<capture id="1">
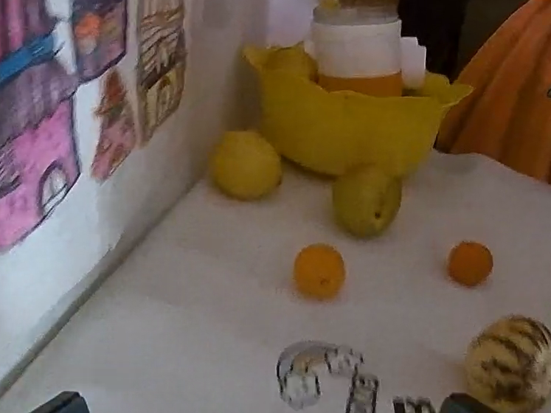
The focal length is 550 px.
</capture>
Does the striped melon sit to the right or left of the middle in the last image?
right

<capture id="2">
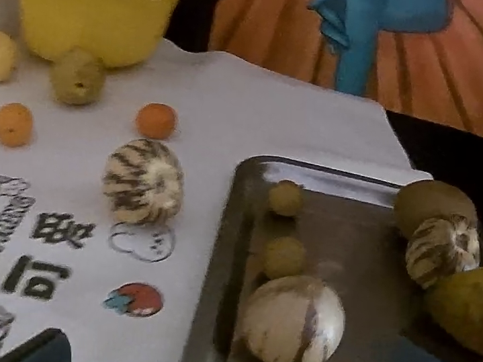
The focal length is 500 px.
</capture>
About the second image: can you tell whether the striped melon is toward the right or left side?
left

